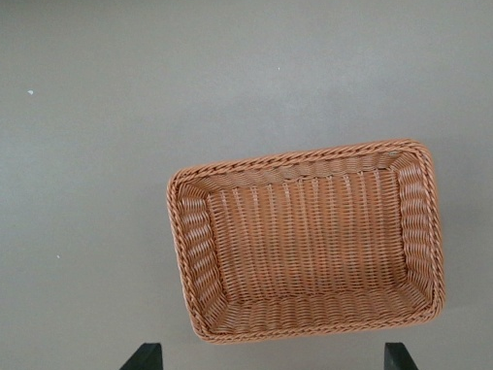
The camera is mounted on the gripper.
Along the approach direction, how far must the gripper still advance to reach the brown basket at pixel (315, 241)?
379 millimeters
Which way, and how far, should the hand shift sideways to be centered on the brown basket?
Right by 35 millimeters
